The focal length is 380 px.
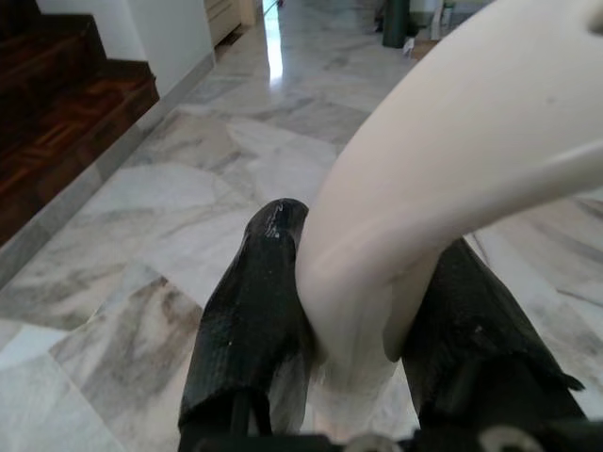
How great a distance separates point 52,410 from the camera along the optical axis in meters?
0.802

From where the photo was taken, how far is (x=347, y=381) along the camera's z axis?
0.267 ft

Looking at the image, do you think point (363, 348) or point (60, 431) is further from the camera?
point (60, 431)

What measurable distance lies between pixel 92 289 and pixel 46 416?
12.27 inches

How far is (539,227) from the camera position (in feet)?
3.619

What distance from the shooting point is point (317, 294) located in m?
0.065

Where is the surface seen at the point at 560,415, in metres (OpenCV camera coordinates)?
(0.058, 0.044, 0.086)

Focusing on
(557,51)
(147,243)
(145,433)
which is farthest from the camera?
(147,243)

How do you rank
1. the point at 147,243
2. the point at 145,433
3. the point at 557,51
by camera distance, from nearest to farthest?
the point at 557,51 < the point at 145,433 < the point at 147,243

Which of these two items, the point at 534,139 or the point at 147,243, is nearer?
the point at 534,139

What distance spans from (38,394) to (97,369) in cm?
12.3

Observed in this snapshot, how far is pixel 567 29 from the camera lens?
0.063 metres

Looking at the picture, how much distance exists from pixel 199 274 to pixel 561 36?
1033mm

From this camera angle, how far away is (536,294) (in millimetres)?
937

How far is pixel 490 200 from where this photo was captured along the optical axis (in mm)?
72

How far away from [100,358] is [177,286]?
0.237 m

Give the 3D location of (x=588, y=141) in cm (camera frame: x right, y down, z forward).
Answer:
(4.6, -1.3, 6.1)

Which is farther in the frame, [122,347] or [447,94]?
[122,347]

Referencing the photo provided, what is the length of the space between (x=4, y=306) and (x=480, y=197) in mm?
1237

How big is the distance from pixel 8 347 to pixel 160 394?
412 millimetres

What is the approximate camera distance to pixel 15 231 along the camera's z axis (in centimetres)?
103.5

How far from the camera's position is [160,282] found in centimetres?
101.4

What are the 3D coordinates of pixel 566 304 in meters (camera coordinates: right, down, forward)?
(0.636, 0.202, 0.913)
